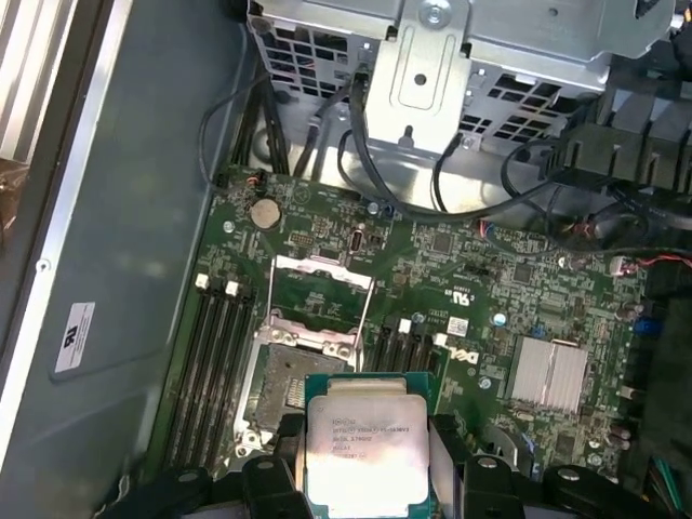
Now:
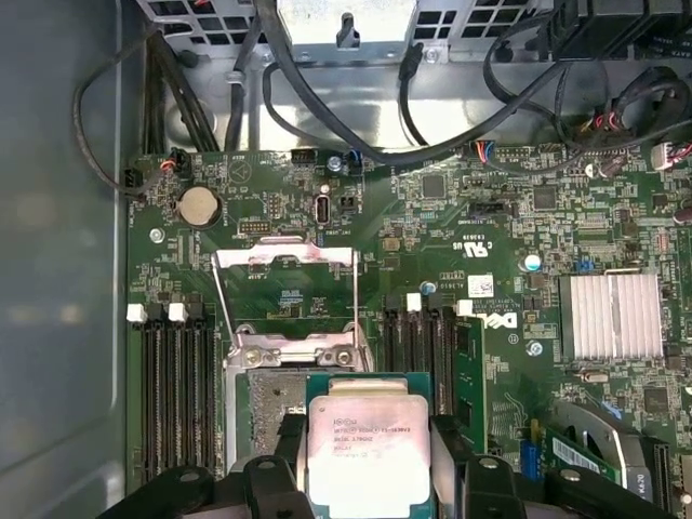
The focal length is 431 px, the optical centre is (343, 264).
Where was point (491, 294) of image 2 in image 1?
[463, 334]
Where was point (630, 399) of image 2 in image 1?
[546, 439]
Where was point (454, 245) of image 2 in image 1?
[446, 291]
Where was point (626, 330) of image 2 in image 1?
[555, 387]
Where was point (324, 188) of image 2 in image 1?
[361, 226]
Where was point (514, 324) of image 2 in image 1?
[474, 361]
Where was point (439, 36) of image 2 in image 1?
[476, 131]
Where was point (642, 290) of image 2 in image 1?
[575, 360]
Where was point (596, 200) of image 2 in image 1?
[560, 285]
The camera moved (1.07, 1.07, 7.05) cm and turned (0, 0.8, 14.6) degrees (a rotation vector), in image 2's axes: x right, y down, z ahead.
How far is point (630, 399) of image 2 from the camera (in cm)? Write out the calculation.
In image 1: (546, 439)
Lens distortion: small
Corrected for the turn = (546, 439) rotated by (0, -0.8, -14.6) degrees = (576, 382)
Parallax in x = 576 − 630 = -54 px
Pixels from centre = 576 − 343 = 233 px
Depth = (focal length × move right − pixels from centre × move ahead) / parallax = (431 × 1.07 − 233 × 7.05) / (-54) = (461.17 − 1642.65) / (-54) = -1181.48 / (-54) = 21.9 cm
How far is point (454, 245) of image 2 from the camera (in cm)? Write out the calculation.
In image 1: (446, 291)
Lens distortion: small
Corrected for the turn = (446, 291) rotated by (0, -0.8, -14.6) degrees = (443, 265)
Parallax in y = 265 − 245 = 20 px
Pixels from centre = 265 − 264 = 1 px
Depth = (focal length × move down − pixels from centre × move ahead) / parallax = (431 × 1.07 − 1 × 7.05) / 20 = (461.17 − 7.05) / 20 = 454.12 / 20 = 22.7 cm
